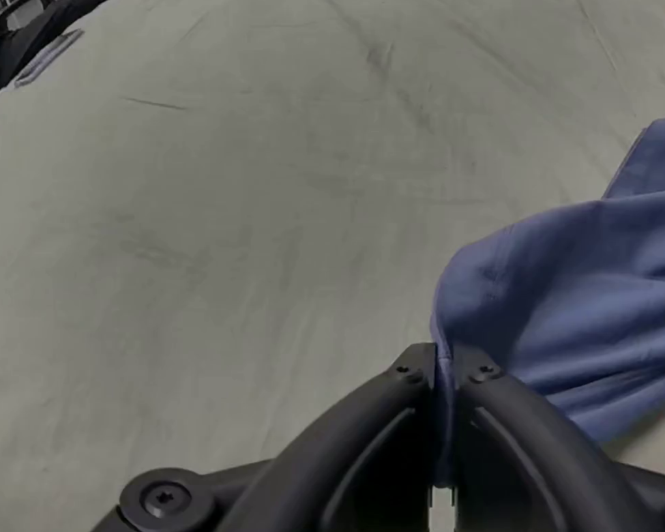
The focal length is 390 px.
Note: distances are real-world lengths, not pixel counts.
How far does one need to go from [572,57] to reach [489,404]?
1.056 ft

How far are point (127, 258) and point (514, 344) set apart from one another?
0.744ft

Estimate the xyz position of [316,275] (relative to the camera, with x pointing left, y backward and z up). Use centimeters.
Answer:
(0.9, -20.3, -0.5)

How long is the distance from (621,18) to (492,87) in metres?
0.24

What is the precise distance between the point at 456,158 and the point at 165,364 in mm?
204

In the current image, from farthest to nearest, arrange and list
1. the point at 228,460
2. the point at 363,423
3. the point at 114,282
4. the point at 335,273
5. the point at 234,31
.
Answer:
the point at 234,31
the point at 114,282
the point at 335,273
the point at 228,460
the point at 363,423

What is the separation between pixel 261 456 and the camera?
164 millimetres

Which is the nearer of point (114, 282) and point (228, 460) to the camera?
point (228, 460)

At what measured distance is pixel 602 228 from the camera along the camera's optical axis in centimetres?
14.5

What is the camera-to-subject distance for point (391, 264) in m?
0.20

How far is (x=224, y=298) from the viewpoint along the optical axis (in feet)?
0.68

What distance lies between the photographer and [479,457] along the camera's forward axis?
0.260 ft

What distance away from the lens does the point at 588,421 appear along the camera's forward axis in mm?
129

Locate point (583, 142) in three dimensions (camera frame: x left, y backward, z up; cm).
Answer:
(-16.2, -20.5, 7.7)

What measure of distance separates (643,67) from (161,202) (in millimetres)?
414

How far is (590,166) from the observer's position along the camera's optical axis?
0.20 metres

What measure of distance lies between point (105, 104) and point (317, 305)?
33.2cm

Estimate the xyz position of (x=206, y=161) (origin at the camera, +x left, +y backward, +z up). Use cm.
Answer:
(9.2, -26.5, 6.9)

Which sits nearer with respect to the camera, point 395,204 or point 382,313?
point 382,313

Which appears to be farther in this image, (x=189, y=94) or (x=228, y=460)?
(x=189, y=94)

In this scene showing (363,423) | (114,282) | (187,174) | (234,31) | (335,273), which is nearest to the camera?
(363,423)

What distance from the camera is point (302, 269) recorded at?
20.7cm

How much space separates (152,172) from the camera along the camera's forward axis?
0.27 meters
